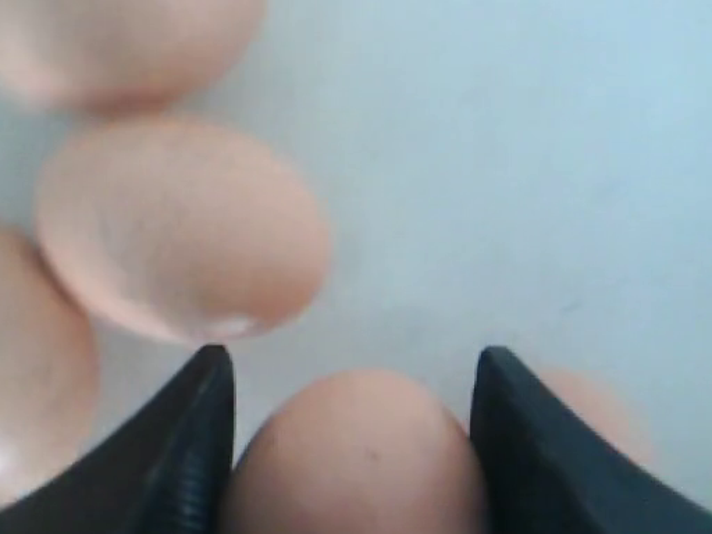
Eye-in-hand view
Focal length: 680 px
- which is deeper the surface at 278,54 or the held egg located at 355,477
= surface at 278,54
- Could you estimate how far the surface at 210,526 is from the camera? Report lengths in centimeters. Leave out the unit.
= 10.5
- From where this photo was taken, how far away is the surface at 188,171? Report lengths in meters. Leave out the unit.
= 0.128
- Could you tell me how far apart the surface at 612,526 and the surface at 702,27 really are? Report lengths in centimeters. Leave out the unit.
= 16.2
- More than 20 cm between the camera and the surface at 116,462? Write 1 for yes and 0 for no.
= 0
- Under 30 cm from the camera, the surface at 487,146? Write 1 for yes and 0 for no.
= 1
